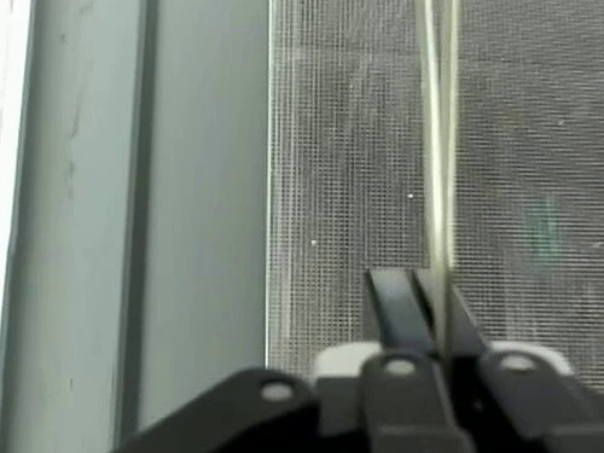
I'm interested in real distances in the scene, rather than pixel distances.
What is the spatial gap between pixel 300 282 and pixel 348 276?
1.5 centimetres

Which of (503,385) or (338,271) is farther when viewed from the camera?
(338,271)

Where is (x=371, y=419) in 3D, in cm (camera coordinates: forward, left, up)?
(11.4, -0.9, -2.5)

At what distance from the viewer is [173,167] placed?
0.220 m

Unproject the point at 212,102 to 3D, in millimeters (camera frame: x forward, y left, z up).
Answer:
(226, 23, 32)

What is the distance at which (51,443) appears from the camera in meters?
0.201

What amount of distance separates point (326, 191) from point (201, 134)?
39 mm

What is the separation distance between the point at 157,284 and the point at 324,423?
101 mm

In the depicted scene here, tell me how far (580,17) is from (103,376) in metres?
0.177

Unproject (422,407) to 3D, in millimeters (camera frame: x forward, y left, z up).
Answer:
(118, -16, -24)

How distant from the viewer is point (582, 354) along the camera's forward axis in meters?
0.261

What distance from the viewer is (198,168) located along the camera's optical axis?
22.3cm

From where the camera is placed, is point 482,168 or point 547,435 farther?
point 482,168

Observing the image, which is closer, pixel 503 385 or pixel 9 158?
pixel 503 385

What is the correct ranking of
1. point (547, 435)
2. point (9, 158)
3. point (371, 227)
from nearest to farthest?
point (547, 435), point (9, 158), point (371, 227)

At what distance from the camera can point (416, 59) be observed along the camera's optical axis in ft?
0.830

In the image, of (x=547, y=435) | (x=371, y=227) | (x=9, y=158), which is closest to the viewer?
(x=547, y=435)

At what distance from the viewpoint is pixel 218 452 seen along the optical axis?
0.347 feet

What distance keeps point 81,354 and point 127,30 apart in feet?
0.266

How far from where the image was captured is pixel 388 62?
9.88 inches

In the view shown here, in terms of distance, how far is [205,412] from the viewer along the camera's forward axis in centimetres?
11.5

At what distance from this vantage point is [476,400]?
13.1 cm
